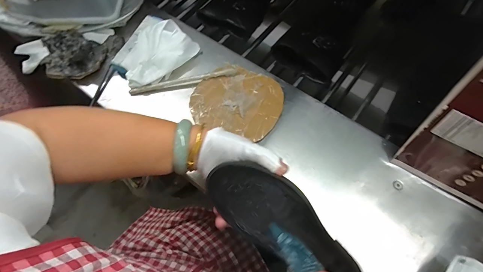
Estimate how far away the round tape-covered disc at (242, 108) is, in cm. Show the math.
Edges: (194, 88), (280, 116)
Actual size ~ 15.7 cm
Apparent size = sqrt((280 - 194)**2 + (116 - 88)**2) = 90 px
Focal length ~ 270 px
Depth = focal length * actual size / apparent size = 270 * 15.7 / 90 = 47.1 cm
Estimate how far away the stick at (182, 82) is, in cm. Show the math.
Edges: (129, 92), (236, 71)
Actual size ~ 20.0 cm
Apparent size = sqrt((236 - 129)**2 + (92 - 71)**2) = 109 px
Depth = focal length * actual size / apparent size = 270 * 20.0 / 109 = 49.5 cm
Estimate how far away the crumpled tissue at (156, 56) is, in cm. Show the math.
Edges: (129, 86), (193, 40)
Actual size ~ 14.9 cm
Apparent size = sqrt((193 - 129)**2 + (86 - 40)**2) = 79 px
Depth = focal length * actual size / apparent size = 270 * 14.9 / 79 = 50.9 cm
